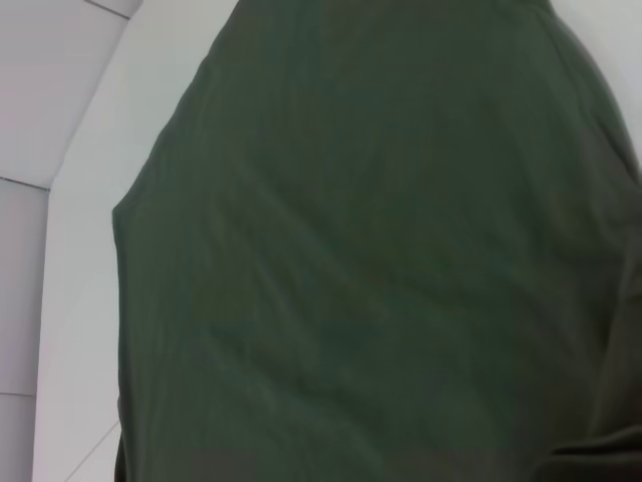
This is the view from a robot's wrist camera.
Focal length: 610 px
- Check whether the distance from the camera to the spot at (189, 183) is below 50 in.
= Yep.
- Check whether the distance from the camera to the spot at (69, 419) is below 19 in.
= Nope.
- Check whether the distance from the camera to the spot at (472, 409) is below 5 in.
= Nope.
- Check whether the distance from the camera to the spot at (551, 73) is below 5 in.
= Nope.
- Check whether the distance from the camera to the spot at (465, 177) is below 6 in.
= Nope.
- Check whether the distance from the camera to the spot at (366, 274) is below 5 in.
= Nope.
